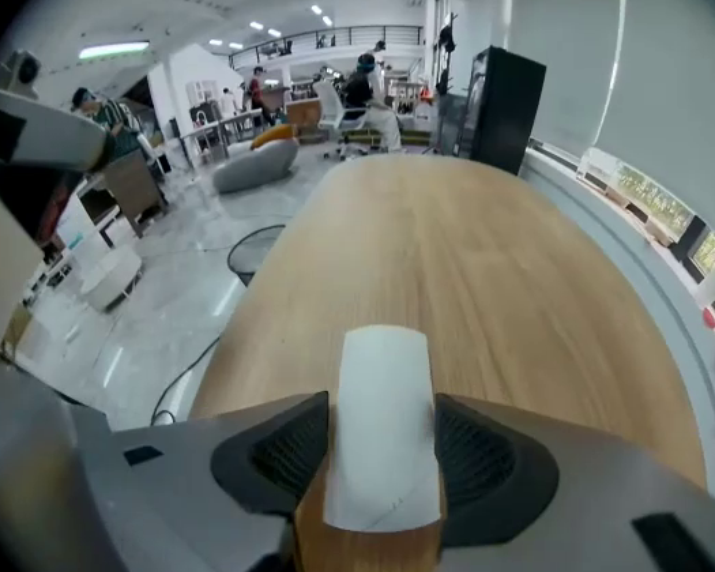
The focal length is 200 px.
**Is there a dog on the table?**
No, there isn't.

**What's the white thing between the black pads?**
A smooth white block-like object

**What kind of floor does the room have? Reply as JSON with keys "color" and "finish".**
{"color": "white", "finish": "shiny"}

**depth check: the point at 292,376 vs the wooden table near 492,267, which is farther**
the wooden table near 492,267

